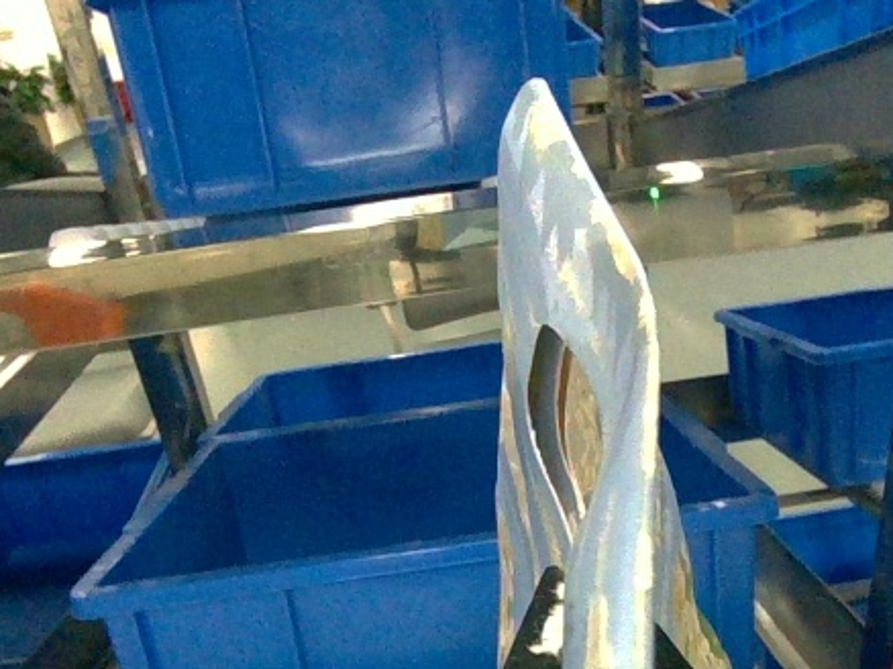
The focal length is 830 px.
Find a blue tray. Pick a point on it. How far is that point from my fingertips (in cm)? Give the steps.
Where the fingertips would meet: at (576, 599), depth ≈ 10.0 cm
Blue tray: at (368, 70), depth ≈ 60.5 cm
Forward = object depth - fingertip depth = 60.5 - 10.0 = 50.5 cm
Right of the fingertips ≈ -11.0 cm
Down from the fingertips ≈ -27.6 cm
Distance = √(forward² + right² + down²) = √(50.5² + (-11.0)² + (-27.6)²) = 58.6 cm
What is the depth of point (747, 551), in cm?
56.3
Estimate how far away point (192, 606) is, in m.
0.530
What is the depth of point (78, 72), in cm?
92.5
